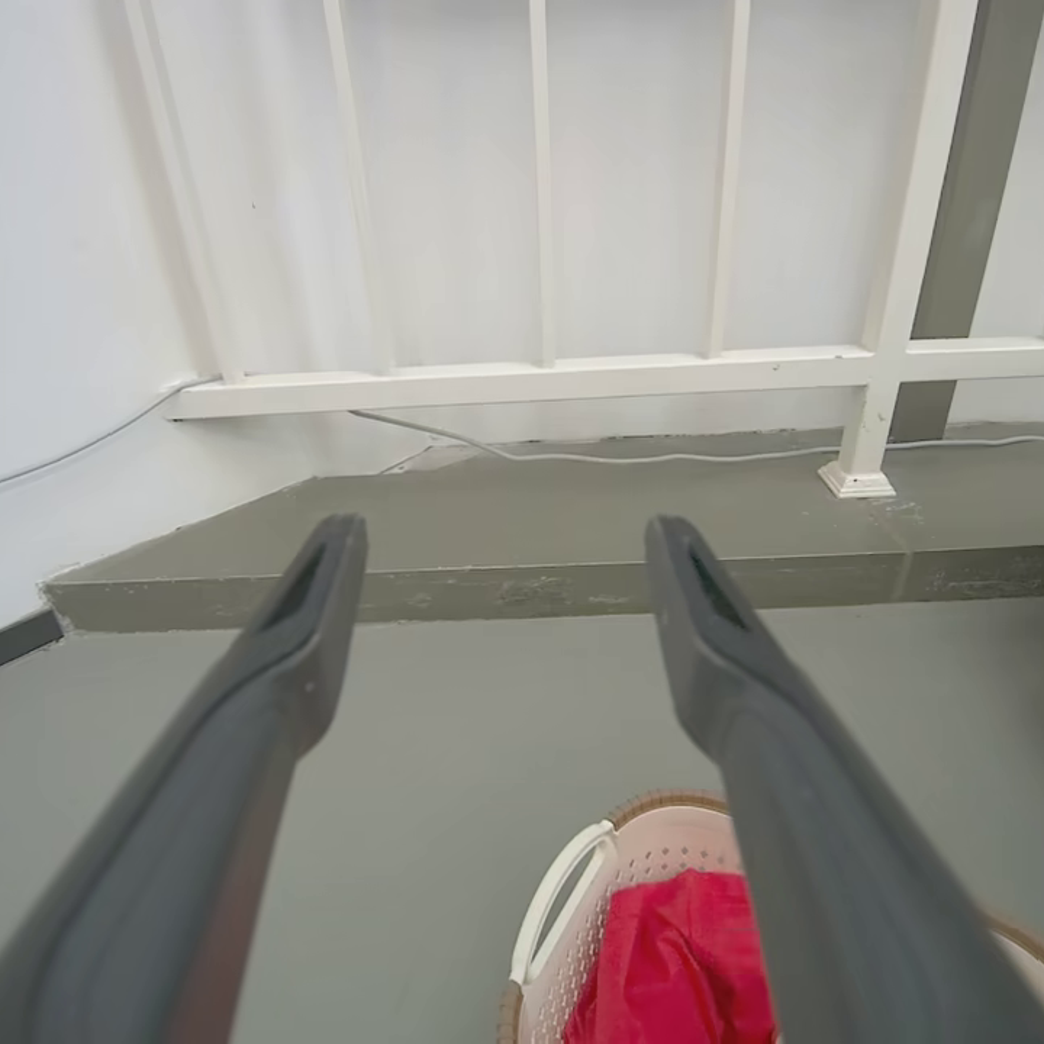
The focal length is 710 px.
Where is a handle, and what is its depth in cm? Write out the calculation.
Location: (593, 843)
Opposite edges: (510, 978), (604, 821)
Size in pixels = sqrt((604 - 510)^2 + (978 - 821)^2) = 183 px
Physical size ≈ 10.6 cm
Depth = focal length * physical size / size in pixels = 710 * 10.6 / 183 = 41.1 cm
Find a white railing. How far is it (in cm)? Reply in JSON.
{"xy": [883, 360], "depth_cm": 81.8}
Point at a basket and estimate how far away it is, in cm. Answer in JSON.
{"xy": [664, 835], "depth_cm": 46.8}
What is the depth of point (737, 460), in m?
0.995
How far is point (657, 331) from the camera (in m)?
0.889
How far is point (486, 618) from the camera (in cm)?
84.6
